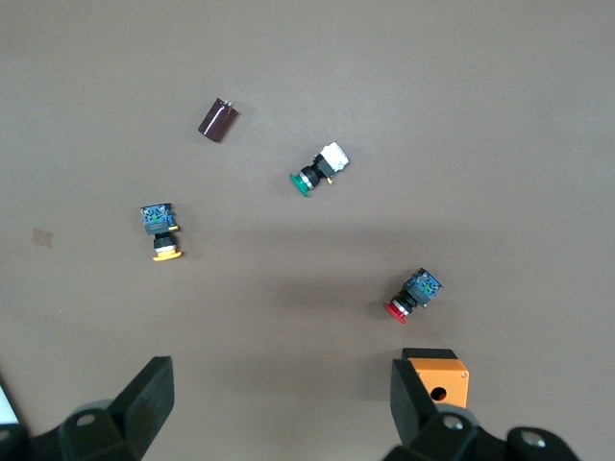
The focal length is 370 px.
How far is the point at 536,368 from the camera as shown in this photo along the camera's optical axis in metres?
0.56

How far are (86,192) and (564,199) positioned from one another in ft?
2.23

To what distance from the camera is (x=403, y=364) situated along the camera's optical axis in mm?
140

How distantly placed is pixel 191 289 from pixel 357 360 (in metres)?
0.27

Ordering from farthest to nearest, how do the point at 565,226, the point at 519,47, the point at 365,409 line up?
the point at 365,409 → the point at 565,226 → the point at 519,47

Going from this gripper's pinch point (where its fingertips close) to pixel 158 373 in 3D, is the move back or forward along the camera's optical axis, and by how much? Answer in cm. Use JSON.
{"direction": "back", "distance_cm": 2.9}

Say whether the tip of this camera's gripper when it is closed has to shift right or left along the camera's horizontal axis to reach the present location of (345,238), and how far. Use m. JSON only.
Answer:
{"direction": "right", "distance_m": 0.062}

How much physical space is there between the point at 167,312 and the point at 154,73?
1.130ft

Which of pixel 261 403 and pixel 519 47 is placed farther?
pixel 261 403

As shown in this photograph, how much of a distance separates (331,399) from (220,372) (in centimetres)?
17.8

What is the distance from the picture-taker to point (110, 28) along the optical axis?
0.50 meters

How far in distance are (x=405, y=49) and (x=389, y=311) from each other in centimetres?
36.5

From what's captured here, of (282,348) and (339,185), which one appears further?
(282,348)

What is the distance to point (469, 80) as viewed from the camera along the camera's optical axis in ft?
1.62

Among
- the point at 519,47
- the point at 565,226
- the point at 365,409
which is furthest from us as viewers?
the point at 365,409

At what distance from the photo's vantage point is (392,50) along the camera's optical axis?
19.26 inches

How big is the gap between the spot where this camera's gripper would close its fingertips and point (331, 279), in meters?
0.39

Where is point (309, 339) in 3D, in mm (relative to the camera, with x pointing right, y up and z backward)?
(0, -163, -564)

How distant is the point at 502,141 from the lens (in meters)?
0.51

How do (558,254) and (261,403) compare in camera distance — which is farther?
(261,403)

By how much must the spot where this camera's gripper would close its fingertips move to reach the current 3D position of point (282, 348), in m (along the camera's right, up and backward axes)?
(-0.032, -0.118, -0.404)

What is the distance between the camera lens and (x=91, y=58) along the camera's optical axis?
50.3 cm

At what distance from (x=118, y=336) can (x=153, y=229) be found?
7.69 inches

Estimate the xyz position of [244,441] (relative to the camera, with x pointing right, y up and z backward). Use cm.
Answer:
(-10.6, -33.9, -59.7)

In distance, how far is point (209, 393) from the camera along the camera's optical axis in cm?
58.5

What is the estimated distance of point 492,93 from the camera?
0.49m

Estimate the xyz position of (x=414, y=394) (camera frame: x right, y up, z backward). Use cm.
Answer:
(3.4, -5.3, -12.0)
